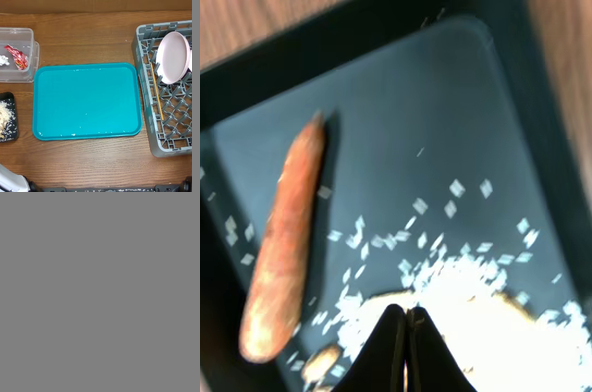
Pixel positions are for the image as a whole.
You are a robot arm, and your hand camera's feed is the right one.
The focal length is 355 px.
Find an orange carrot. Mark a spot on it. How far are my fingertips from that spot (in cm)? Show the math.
Where the fingertips would meet: at (403, 322), depth ≈ 9.5 cm
Orange carrot: at (284, 245), depth ≈ 17.8 cm
Forward = object depth − fingertip depth = 17.8 − 9.5 = 8.3 cm
Right of the fingertips ≈ -6.1 cm
Down from the fingertips ≈ -0.9 cm
Distance = √(forward² + right² + down²) = √(8.3² + (-6.1)² + (-0.9)²) = 10.3 cm
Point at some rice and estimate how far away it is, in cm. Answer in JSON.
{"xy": [493, 317], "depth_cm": 18.0}
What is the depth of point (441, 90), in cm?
16.7
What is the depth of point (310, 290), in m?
0.193
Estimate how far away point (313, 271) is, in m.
0.191
